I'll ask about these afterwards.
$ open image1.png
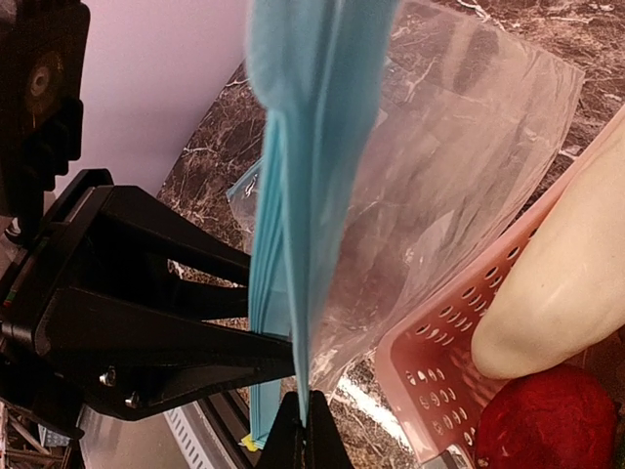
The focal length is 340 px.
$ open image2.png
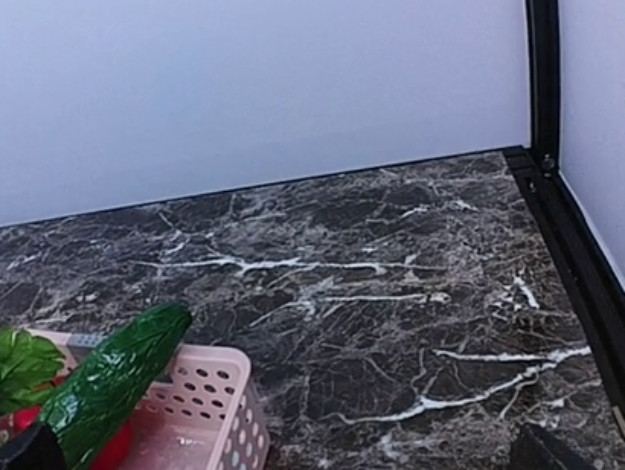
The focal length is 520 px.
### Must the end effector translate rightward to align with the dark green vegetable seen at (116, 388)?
no

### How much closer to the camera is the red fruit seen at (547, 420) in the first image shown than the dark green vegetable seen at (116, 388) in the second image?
17.7 cm

